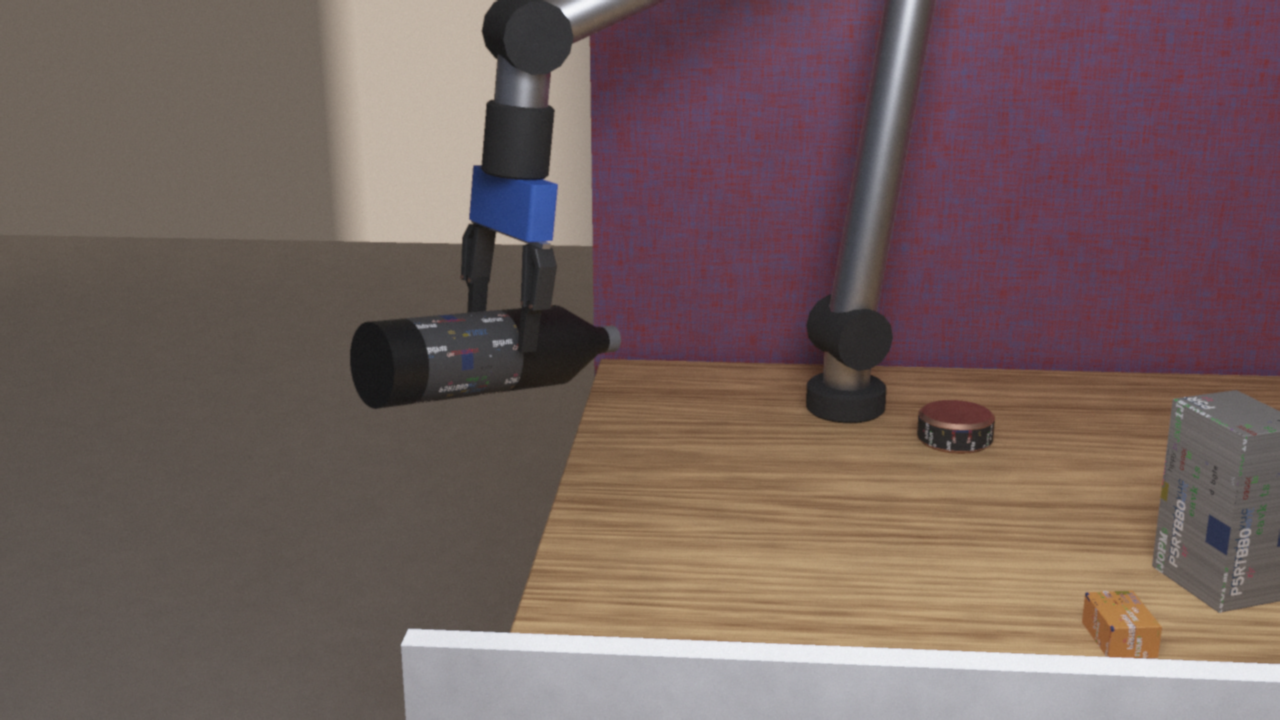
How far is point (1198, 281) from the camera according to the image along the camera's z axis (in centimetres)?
184.8

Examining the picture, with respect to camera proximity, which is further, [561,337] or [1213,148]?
[1213,148]

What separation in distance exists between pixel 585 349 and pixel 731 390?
293 mm

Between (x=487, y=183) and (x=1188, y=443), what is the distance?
73.1cm

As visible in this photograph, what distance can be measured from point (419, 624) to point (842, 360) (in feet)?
5.498

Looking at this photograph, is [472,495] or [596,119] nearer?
[596,119]

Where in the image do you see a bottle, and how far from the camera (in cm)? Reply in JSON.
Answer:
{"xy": [469, 355], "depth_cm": 148.8}

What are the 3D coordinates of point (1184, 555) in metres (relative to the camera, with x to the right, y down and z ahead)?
(0.493, 0.177, 1.325)

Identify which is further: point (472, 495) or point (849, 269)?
point (472, 495)

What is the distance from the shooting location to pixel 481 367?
59.03 inches

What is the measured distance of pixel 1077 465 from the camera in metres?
1.597

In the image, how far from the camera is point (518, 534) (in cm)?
350.6

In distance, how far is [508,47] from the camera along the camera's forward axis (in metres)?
1.431

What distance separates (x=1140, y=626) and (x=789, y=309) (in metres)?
0.785

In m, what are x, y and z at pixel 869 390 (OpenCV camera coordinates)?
(0.270, 0.036, 1.720)

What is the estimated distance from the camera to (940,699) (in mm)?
896

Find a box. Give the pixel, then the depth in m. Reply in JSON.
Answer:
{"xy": [1221, 501], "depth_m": 1.269}

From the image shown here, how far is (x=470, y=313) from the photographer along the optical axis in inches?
60.24

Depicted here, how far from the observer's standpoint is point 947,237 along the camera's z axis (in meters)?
1.856
